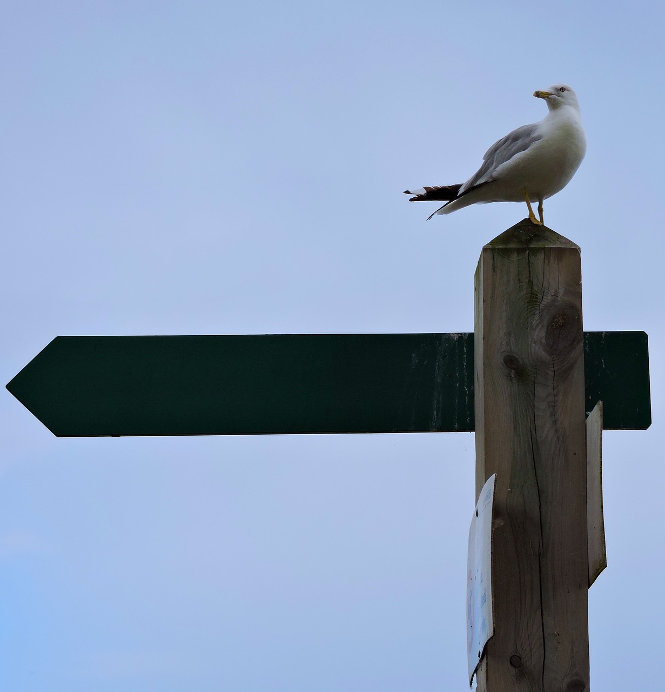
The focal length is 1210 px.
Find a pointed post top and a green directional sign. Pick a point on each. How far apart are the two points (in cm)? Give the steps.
Pointed post top: at (530, 237), depth: about 227.2 cm
Green directional sign: at (292, 385), depth: about 250.0 cm
Offset in the image plane: about 53.6 cm
Depth offset = 250.0 - 227.2 = 22.8 cm
Distance = sqrt(offset in the image plane^2 + depth offset^2) = sqrt(53.6^2 + 22.8^2) = 58.2 cm
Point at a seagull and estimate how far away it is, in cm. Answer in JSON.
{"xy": [522, 162], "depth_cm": 273.7}
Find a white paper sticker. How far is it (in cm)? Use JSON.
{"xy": [479, 579], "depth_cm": 209.0}
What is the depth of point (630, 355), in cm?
248.9
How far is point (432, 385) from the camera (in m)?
2.447
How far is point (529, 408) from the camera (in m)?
2.229
